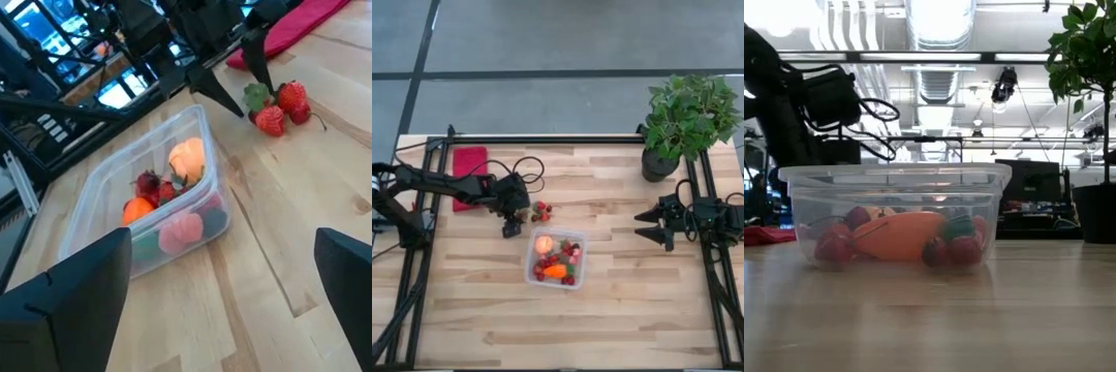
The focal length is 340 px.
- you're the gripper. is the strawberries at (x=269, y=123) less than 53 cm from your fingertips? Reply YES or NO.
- YES.
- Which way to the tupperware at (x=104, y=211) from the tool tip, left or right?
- Left.
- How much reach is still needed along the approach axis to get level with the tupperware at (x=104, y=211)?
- 28.4 cm.
